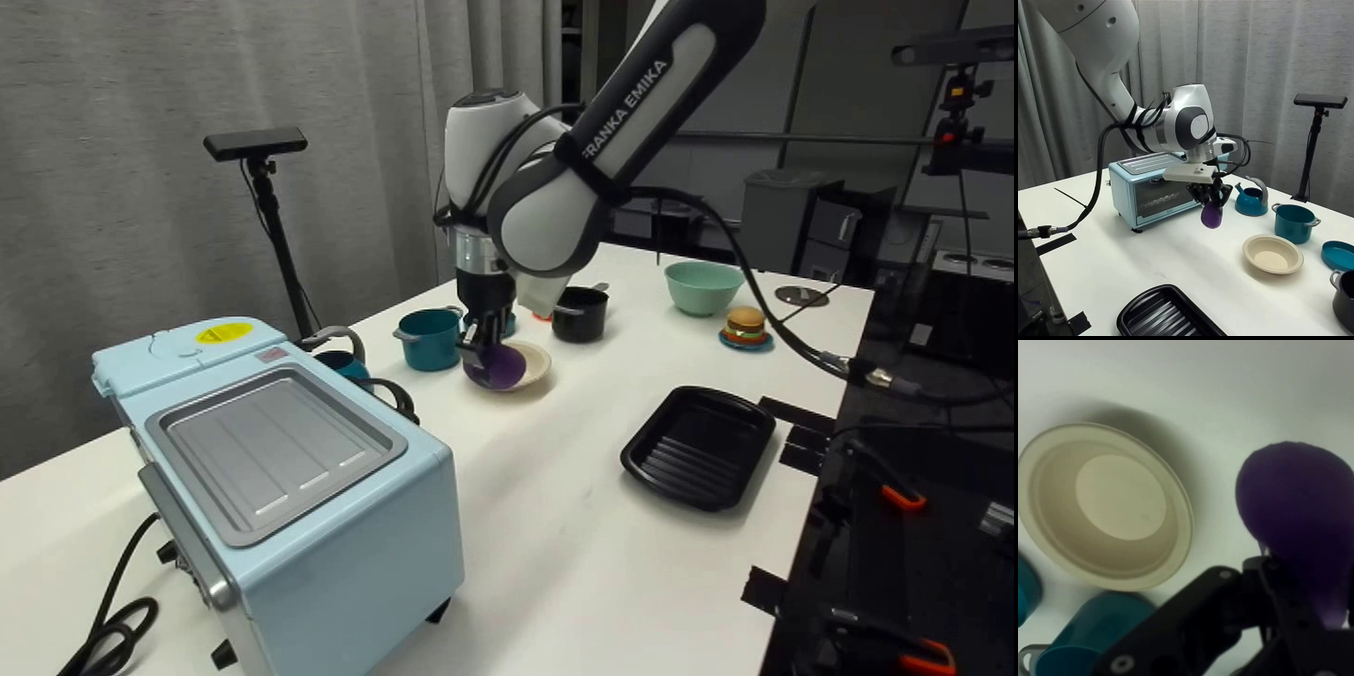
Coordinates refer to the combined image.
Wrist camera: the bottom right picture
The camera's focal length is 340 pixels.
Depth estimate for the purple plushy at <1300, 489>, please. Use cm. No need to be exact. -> 13cm, roughly.
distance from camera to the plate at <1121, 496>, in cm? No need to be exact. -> 33cm.
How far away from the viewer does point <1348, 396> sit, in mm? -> Roughly 236mm.
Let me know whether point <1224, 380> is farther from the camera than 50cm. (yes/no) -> No.
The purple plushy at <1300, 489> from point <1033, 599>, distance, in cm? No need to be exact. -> ~35cm
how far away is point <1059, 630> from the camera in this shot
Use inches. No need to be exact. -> I'd say 18in.
